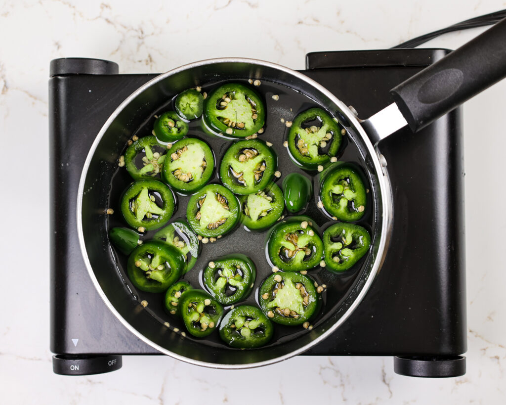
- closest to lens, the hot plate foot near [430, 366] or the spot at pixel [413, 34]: the hot plate foot near [430, 366]
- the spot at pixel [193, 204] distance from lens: 430 millimeters
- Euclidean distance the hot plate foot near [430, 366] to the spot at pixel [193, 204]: 171 millimeters
